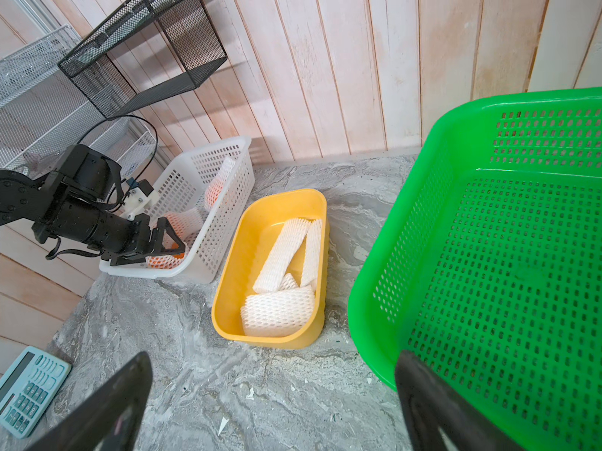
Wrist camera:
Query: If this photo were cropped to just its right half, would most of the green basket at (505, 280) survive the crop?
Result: yes
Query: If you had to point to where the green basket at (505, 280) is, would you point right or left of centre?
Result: right
